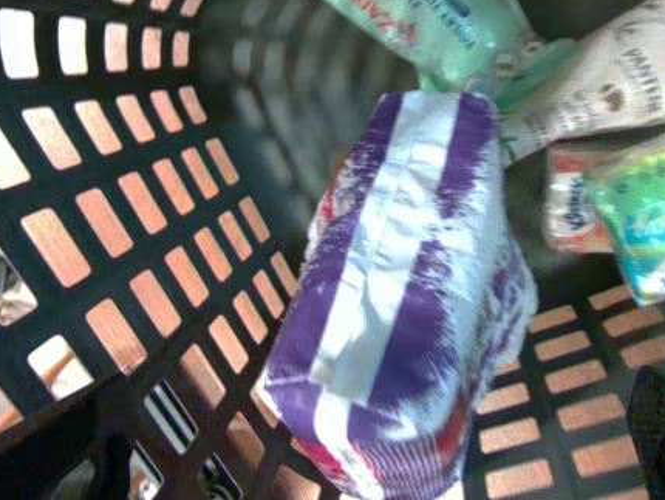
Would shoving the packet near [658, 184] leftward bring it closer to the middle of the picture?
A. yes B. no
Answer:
A
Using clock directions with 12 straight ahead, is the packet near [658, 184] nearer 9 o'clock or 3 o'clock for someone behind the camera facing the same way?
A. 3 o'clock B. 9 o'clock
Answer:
A
